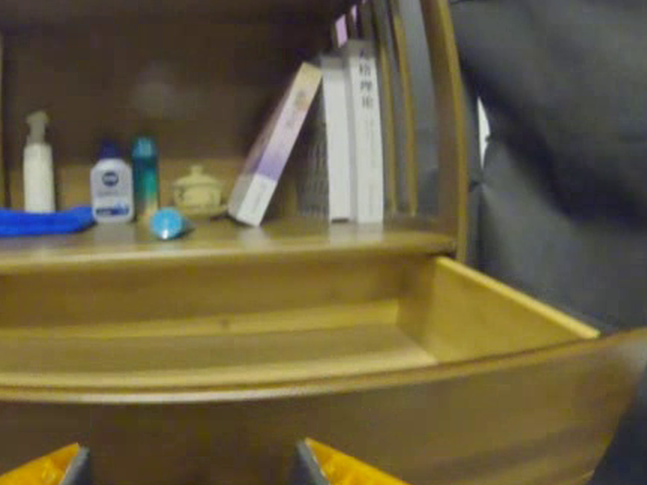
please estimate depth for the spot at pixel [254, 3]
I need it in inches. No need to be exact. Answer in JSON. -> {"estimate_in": 25}
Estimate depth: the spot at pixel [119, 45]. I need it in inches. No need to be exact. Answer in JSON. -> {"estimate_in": 25}
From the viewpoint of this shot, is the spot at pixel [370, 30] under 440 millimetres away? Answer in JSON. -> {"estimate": false}
